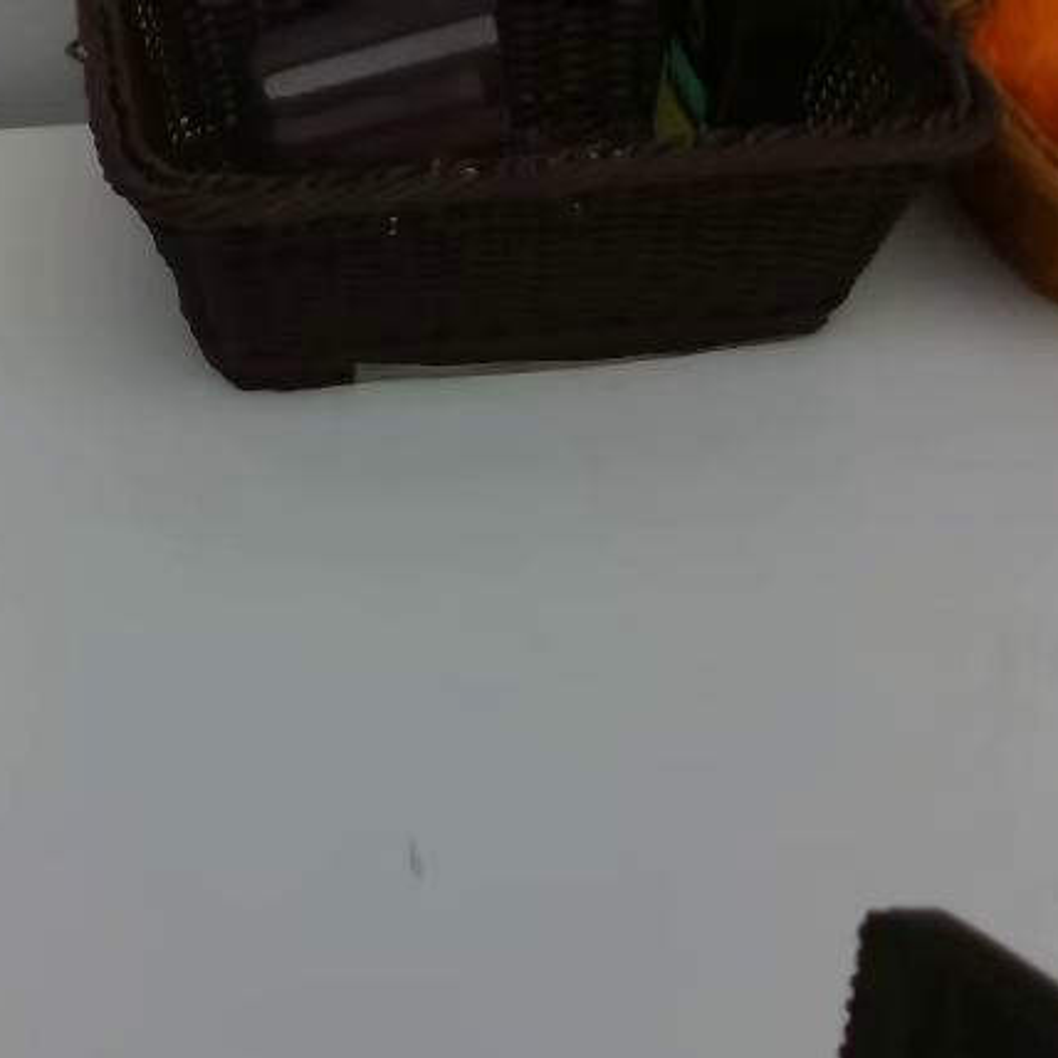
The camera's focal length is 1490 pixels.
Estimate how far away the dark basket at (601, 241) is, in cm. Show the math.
True size ~ 25.7 cm
Edge pixels: (122, 194), (913, 194)
Size in the image = 913 - 122 = 791 px
Distance from the camera = focal length * true size / size in the image = 1490 * 25.7 / 791 = 48.4 cm
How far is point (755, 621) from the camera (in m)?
0.471
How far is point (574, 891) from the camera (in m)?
0.405
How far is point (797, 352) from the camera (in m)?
0.556
